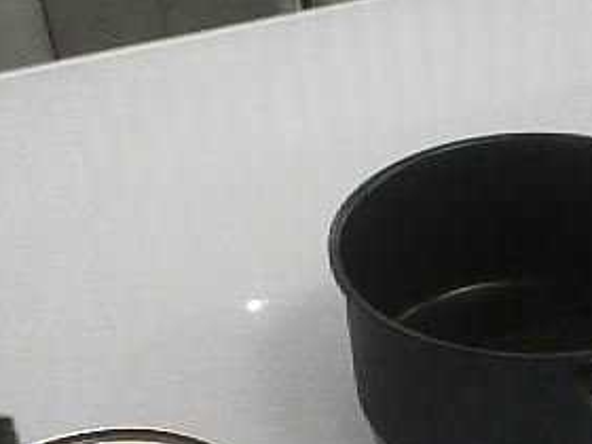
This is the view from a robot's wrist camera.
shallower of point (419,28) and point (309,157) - point (309,157)
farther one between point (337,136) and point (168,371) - point (337,136)
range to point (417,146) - 27 inches
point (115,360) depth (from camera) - 21 inches
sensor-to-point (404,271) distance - 20 inches
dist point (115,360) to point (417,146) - 10 inches
